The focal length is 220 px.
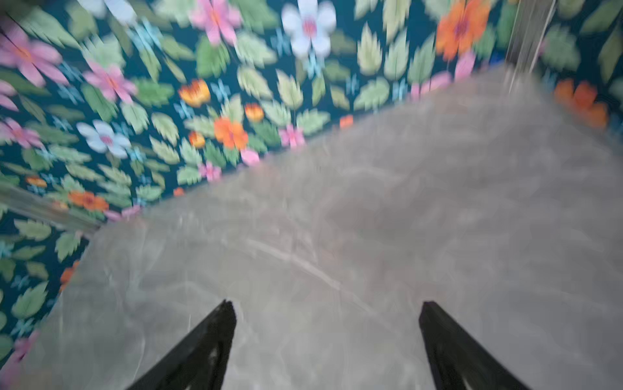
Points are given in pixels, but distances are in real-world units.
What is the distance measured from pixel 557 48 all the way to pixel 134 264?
35.98 inches

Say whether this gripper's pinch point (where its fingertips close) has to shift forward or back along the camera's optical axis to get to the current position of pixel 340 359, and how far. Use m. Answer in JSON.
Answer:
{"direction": "forward", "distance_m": 0.165}

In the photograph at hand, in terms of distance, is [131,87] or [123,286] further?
[123,286]

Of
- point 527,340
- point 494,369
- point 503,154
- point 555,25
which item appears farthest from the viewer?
point 555,25

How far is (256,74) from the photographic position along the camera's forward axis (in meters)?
0.414

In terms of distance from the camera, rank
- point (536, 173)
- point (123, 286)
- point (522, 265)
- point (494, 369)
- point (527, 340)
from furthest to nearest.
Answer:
point (123, 286), point (536, 173), point (522, 265), point (527, 340), point (494, 369)

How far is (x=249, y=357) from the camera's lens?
299mm

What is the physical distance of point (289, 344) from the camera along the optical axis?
11.36 inches

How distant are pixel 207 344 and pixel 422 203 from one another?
0.308 metres

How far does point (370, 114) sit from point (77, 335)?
2.508 ft

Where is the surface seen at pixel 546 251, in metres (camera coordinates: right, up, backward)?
(0.242, -0.065, -0.238)

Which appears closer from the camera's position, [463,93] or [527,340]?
[527,340]

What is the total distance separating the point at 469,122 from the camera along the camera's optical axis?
14.22 inches

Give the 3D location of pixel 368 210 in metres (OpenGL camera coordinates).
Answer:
(0.067, -0.033, -0.349)

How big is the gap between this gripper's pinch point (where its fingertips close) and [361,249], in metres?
0.233

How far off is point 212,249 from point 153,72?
32.6 centimetres

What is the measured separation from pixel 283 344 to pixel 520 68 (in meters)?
0.569

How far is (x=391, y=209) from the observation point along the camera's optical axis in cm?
33.3

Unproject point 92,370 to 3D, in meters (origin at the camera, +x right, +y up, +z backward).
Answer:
(-0.424, -0.309, -0.394)

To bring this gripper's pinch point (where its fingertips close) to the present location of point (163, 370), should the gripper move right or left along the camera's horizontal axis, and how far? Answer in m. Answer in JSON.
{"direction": "left", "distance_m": 0.043}

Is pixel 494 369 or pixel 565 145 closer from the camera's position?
pixel 494 369

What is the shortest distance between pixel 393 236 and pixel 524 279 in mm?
143

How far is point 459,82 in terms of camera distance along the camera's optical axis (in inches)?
16.42

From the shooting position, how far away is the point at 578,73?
12.78 inches

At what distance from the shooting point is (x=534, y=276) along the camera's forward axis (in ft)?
0.759

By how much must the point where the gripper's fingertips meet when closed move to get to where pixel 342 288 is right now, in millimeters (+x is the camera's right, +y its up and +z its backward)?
(24, -79, -206)

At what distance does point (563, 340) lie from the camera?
0.658 ft
